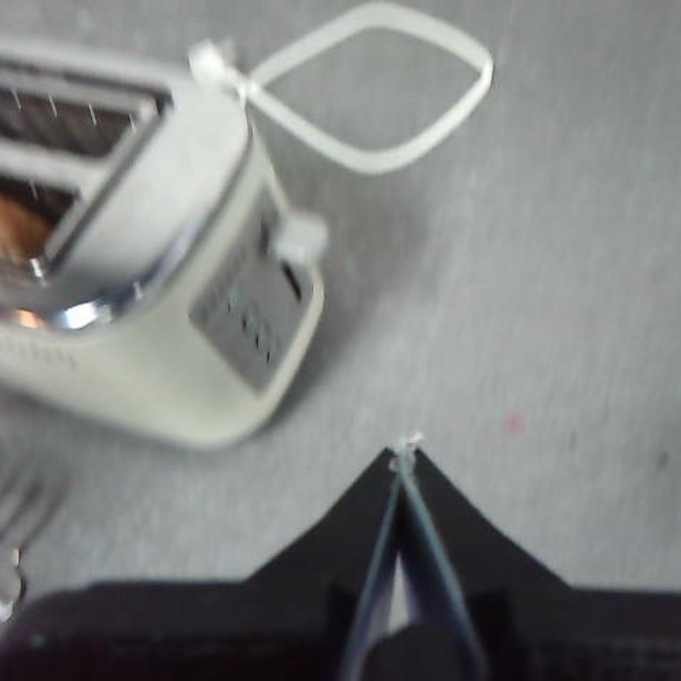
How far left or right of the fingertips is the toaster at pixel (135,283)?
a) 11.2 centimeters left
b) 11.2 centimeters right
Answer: a
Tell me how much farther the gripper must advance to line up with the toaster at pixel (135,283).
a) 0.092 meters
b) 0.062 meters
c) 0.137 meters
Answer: c
